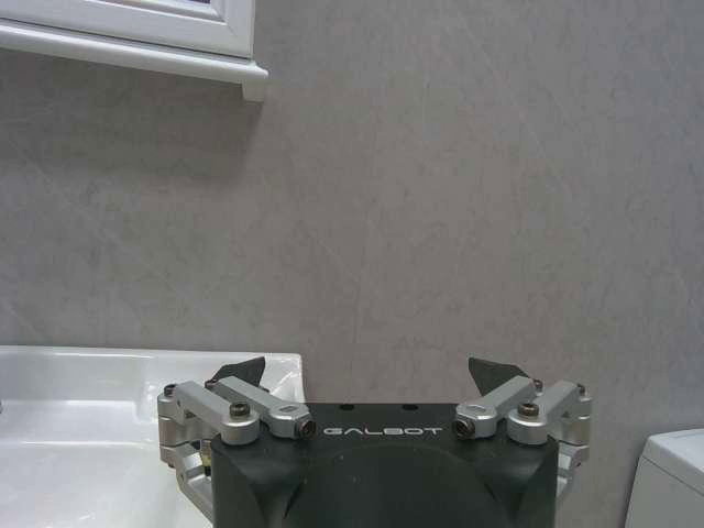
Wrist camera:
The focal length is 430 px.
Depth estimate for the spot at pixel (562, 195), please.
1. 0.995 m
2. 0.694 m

2

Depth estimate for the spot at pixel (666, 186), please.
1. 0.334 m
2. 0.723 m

2

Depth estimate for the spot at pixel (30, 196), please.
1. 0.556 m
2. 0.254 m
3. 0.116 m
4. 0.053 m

1

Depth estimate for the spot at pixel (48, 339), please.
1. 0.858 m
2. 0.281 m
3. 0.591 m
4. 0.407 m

3

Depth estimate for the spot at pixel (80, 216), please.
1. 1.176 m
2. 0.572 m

2

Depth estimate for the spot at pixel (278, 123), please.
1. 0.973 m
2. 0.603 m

2

